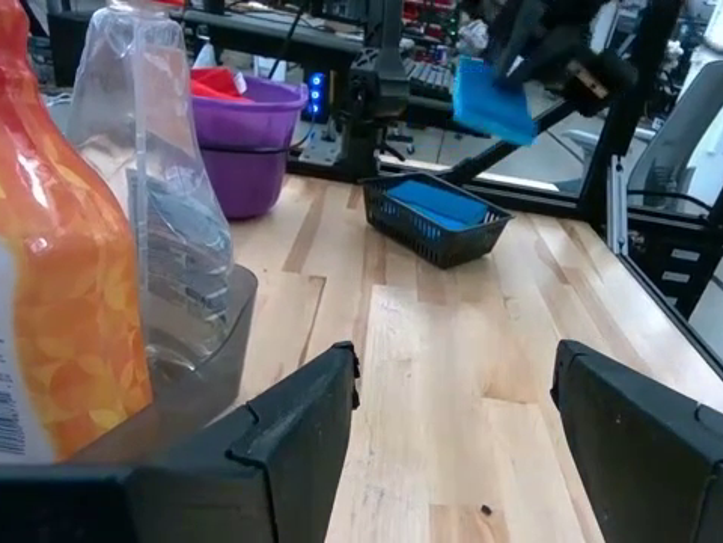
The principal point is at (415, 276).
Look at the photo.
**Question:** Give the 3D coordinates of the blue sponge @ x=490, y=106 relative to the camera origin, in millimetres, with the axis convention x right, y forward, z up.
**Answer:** (60, 391, 136)

